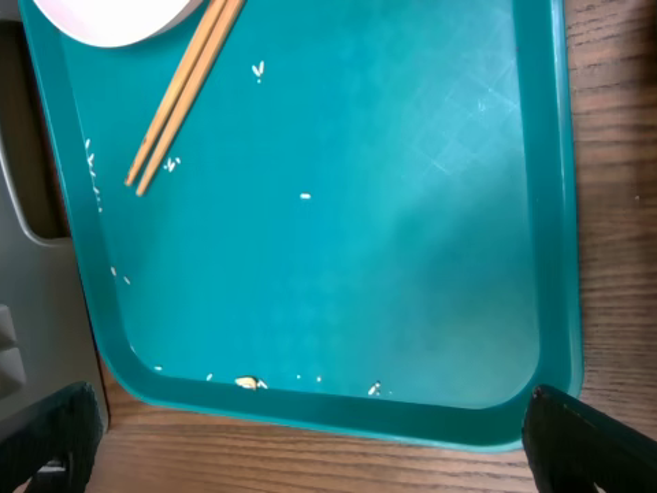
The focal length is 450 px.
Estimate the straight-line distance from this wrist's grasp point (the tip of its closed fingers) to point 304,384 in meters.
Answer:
0.172

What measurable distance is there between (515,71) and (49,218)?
31.6 centimetres

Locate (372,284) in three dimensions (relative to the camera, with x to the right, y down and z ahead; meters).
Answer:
(0.023, 0.019, 0.229)

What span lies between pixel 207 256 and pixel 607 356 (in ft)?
0.697

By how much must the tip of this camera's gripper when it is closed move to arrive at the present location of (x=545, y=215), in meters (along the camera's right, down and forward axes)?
(0.094, -0.047, 0.092)

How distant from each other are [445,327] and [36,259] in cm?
27.2

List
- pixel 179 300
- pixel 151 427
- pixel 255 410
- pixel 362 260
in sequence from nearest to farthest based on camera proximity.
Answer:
pixel 362 260 < pixel 255 410 < pixel 179 300 < pixel 151 427

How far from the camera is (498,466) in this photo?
223mm

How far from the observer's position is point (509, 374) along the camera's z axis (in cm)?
20.9

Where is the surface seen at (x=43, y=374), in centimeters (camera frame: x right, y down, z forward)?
(-19.5, 8.7, 29.2)

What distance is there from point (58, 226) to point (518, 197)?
0.312 meters

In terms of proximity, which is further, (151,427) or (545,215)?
(151,427)

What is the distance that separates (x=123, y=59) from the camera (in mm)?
268

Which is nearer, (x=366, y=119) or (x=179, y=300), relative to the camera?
(x=366, y=119)

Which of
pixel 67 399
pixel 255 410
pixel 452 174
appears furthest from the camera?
pixel 255 410

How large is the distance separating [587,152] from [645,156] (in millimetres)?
19

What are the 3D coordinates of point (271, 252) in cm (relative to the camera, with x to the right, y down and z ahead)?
(-3.2, 0.4, 25.1)

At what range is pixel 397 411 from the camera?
0.763ft

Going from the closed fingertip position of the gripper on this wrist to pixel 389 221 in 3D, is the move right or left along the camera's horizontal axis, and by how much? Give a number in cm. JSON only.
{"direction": "right", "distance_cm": 3.4}

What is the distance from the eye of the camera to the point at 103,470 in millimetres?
372

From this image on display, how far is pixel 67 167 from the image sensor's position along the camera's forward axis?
29.3 centimetres

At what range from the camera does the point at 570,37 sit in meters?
0.177

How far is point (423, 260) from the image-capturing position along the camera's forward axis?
0.216 metres

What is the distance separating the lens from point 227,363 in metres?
0.282

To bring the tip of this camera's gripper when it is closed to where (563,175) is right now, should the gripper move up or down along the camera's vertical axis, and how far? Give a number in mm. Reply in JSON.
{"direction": "up", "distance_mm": 62}

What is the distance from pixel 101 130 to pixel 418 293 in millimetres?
229

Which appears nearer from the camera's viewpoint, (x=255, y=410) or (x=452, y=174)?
(x=452, y=174)
